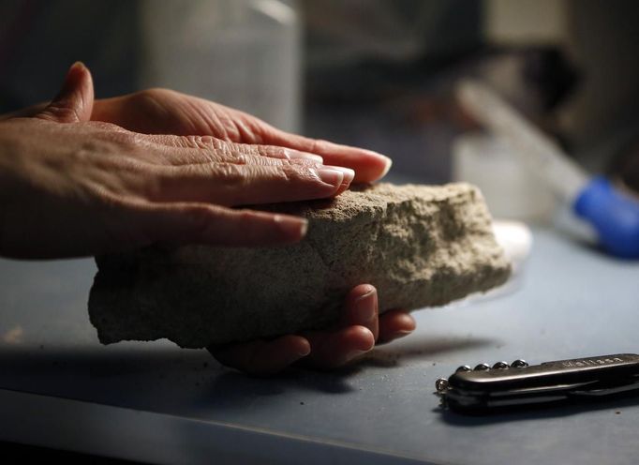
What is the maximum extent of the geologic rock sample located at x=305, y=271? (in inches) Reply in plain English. The span of the geologic rock sample located at x=305, y=271 along its longest direction is 6.3 in.
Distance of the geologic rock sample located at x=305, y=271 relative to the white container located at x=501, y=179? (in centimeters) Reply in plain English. The 3D distance between the white container located at x=501, y=179 and the geologic rock sample located at x=305, y=271 comes to 32.9 cm.
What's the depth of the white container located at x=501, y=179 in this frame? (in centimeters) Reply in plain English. From the viewpoint of this photo, the white container located at x=501, y=179 is 74.0 cm away.
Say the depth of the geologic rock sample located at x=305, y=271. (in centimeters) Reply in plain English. Along the camera's viewing axis, the geologic rock sample located at x=305, y=271 is 44.0 cm out.
